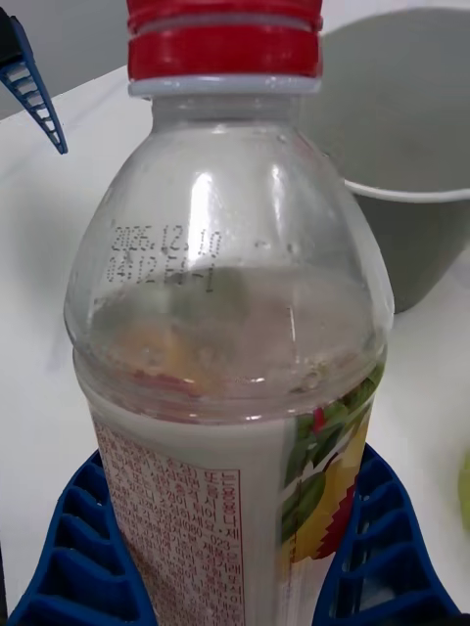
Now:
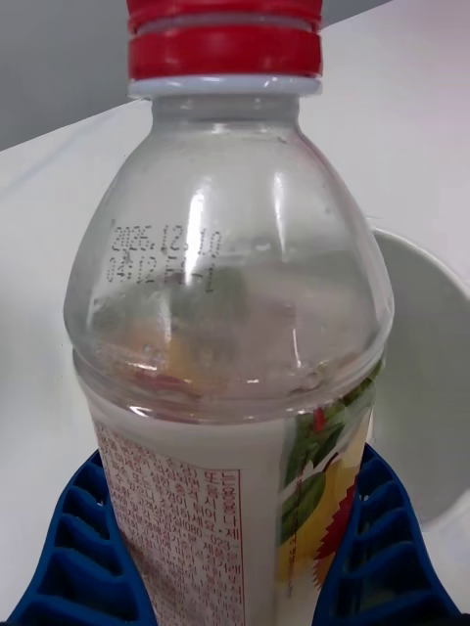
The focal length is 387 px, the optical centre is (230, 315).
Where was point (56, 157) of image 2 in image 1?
[116, 90]
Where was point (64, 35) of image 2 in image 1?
out of view
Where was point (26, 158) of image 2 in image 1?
[89, 94]
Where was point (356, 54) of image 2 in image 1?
out of view
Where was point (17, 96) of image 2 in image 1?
[80, 38]
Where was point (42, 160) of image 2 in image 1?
[104, 94]
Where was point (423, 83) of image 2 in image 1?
out of view
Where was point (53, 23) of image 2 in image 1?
out of view
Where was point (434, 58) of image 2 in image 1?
out of view
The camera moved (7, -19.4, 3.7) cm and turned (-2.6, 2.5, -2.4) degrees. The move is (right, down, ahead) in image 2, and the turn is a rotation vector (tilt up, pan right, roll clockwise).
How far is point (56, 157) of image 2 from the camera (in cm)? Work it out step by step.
In image 1: (116, 90)
Lens distortion: small
Corrected for the turn = (116, 90) rotated by (2.6, -2.5, 2.4) degrees = (104, 57)
Shift in y = 57 - 157 = -100 px
Pixels from centre = 57 - 315 = -258 px
Depth = (focal length × move down - pixels from centre × move ahead) / shift = (387 × (-19.4) - (-258) × 3.7) / (-100) = (-7507.8 - (-954.6)) / (-100) = -6553.2 / (-100) = 65.5 cm
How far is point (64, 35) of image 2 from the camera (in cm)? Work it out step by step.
In image 1: out of view, so can't triangulate
Estimated depth ≈ 60.8 cm
